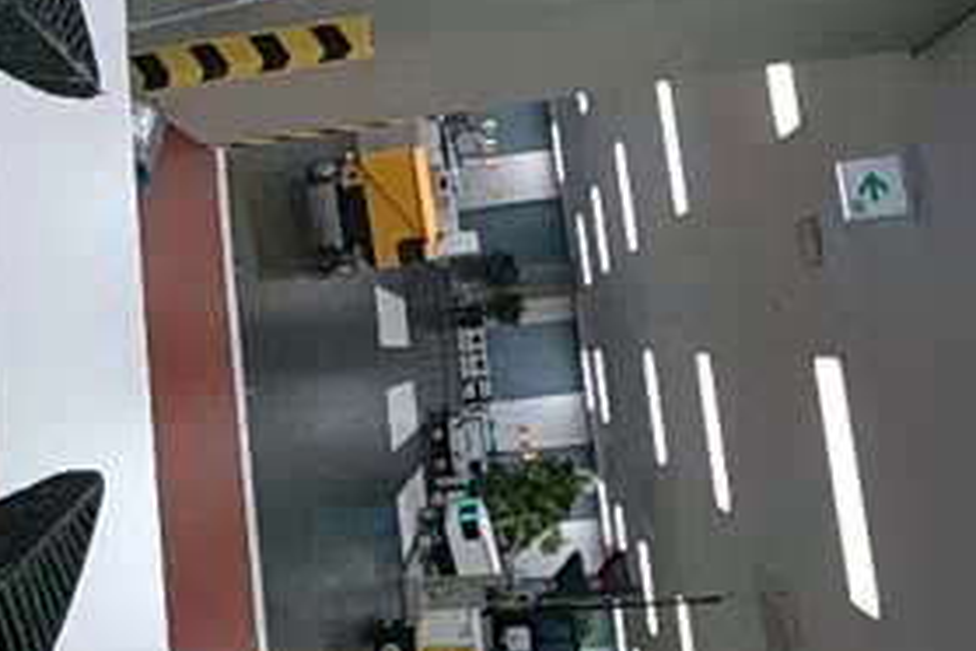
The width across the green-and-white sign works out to 0.23 metres.
